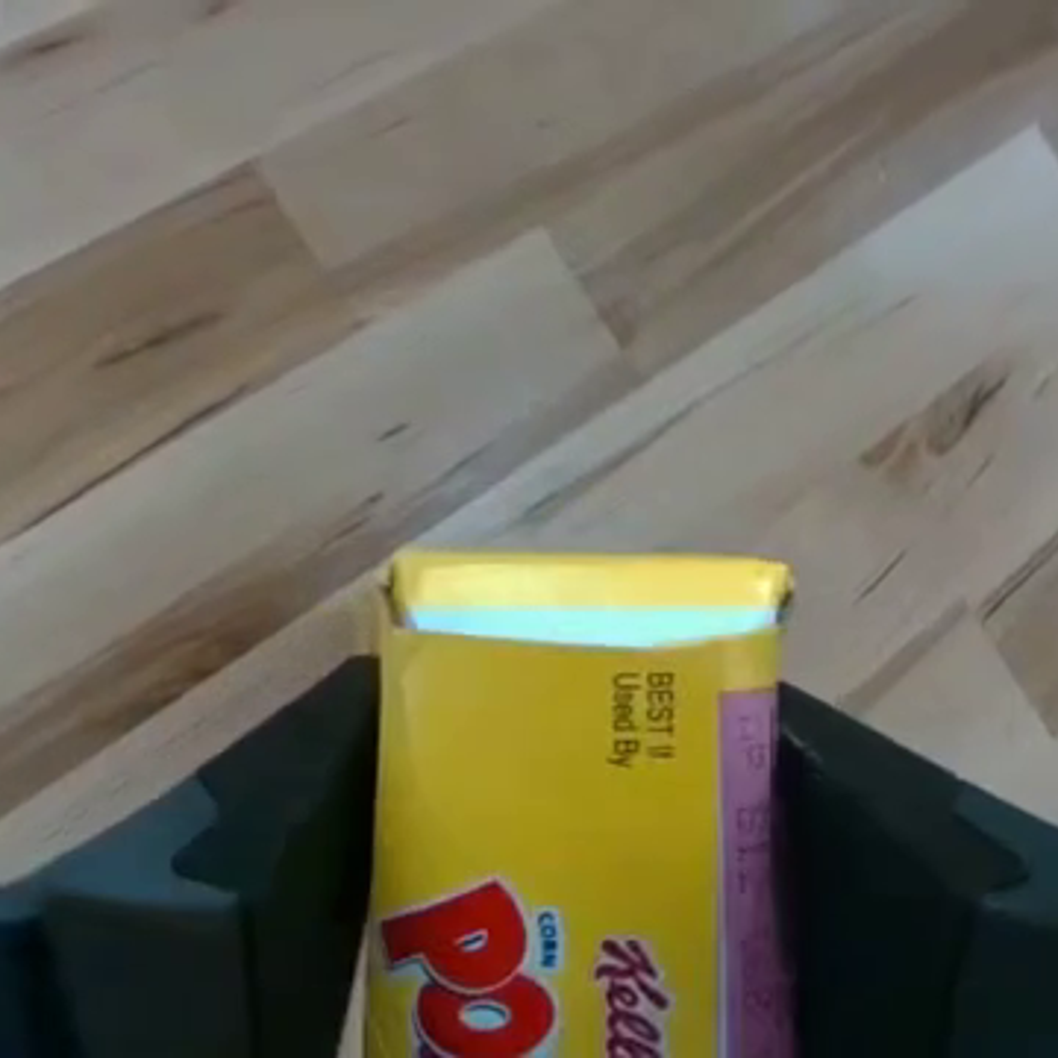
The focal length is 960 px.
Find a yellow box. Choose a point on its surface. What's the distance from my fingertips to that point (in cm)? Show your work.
Where the fingertips would meet: pixel (559, 705), depth: about 11.0 cm
Yellow box: pixel (571, 938), depth: about 7.8 cm
Forward = object depth - fingertip depth = 7.8 - 11.0 = -3.2 cm
Right of the fingertips: about -0.2 cm
Down from the fingertips: about 1.4 cm
Total distance = sqrt(forward^2 + right^2 + down^2) = sqrt((-3.2)^2 + (-0.2)^2 + 1.4^2) = 3.5 cm
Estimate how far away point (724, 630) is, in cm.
8.1
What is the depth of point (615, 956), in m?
0.078
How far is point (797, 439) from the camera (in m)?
0.233
